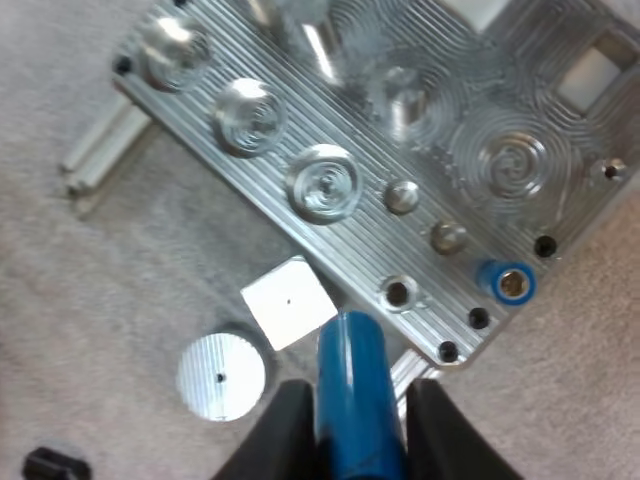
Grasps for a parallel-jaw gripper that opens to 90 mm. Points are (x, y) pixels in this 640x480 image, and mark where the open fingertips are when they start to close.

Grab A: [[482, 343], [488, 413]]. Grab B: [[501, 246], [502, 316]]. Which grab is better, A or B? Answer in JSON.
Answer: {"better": "B", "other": "misses"}

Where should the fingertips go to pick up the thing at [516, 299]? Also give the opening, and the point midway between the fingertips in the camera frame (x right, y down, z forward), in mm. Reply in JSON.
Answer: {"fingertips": [[492, 323], [513, 238]], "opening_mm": 41, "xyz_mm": [80, 14, 281]}

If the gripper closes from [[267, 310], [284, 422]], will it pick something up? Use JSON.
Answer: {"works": false, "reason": "slips"}

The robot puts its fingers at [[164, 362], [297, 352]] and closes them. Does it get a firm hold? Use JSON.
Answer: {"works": true}

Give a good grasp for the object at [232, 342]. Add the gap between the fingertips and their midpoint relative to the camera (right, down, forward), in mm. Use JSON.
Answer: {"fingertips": [[199, 319], [264, 420]], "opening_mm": 72, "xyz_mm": [-57, 71, 364]}

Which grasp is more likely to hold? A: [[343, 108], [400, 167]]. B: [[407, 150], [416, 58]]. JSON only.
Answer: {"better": "B", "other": "slips"}

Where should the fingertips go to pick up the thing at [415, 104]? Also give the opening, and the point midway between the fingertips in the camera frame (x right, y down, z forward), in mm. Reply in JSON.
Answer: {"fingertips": [[365, 105], [446, 102]], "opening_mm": 38, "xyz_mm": [37, -69, 289]}

